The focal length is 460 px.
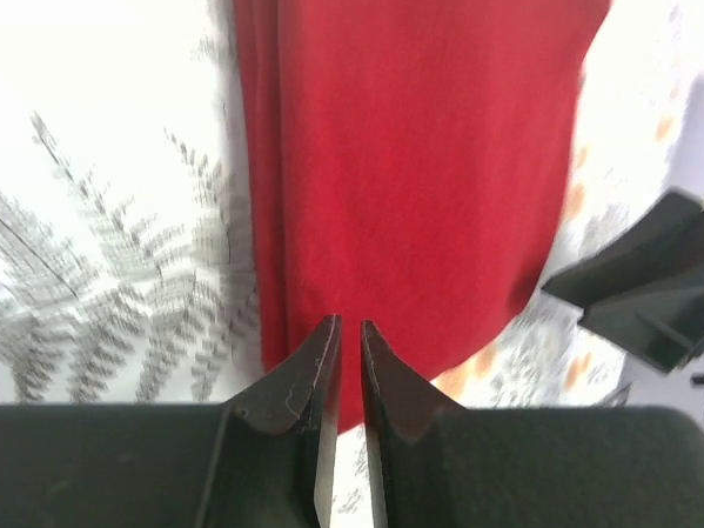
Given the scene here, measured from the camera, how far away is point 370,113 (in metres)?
0.163

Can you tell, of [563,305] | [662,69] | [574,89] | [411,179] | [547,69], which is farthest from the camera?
[662,69]

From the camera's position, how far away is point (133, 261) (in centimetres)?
14.0

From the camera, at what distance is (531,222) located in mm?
271

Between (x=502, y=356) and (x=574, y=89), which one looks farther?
(x=502, y=356)

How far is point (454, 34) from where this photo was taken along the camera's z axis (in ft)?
0.603

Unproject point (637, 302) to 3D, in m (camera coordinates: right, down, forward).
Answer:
(0.163, 0.022, 0.261)

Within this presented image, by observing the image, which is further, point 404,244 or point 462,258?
point 462,258

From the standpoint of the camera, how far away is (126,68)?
129 mm

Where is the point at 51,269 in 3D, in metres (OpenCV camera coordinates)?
(-0.082, 0.002, 0.124)

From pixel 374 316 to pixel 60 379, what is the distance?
0.108 meters

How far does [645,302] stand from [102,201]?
10.90 inches

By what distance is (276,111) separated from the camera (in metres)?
0.147

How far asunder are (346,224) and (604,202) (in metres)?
0.385

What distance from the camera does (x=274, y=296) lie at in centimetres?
15.7

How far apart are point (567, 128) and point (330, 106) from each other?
7.46 inches

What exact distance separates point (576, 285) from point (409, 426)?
0.861 feet

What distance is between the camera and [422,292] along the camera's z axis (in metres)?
0.203

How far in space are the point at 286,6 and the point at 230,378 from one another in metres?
0.128

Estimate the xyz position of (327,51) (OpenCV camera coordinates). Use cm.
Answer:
(-0.8, -6.7, 14.6)

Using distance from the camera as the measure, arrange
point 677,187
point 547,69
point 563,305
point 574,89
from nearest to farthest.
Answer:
point 547,69
point 574,89
point 563,305
point 677,187

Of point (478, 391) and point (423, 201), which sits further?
point (478, 391)

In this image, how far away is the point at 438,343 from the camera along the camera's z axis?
22.0cm
